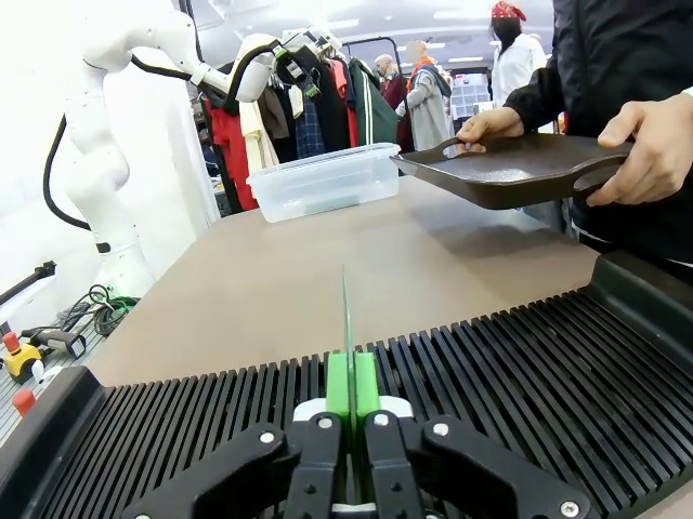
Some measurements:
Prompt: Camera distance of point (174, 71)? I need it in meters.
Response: 0.828

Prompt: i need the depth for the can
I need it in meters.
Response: Not found.

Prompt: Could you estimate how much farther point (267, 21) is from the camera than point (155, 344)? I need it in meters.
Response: 3.688

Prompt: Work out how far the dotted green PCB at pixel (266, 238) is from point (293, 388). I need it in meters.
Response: Not in frame.

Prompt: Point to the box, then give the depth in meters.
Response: (326, 182), 0.768 metres

